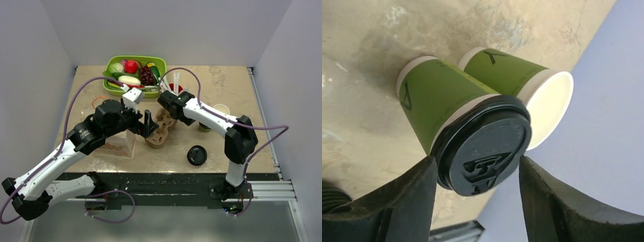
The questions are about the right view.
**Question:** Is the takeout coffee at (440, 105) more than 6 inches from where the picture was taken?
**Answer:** yes

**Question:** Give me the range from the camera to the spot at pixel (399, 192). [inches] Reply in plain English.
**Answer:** It's about 3.5 inches away.

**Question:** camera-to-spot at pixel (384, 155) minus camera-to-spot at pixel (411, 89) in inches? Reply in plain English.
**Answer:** About 2.6 inches.

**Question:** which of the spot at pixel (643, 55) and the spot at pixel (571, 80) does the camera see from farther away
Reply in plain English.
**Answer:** the spot at pixel (643, 55)

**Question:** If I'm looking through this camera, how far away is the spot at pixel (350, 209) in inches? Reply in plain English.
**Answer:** About 2.8 inches.

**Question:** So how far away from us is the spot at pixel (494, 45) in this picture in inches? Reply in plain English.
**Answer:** The spot at pixel (494, 45) sits about 12.8 inches away.

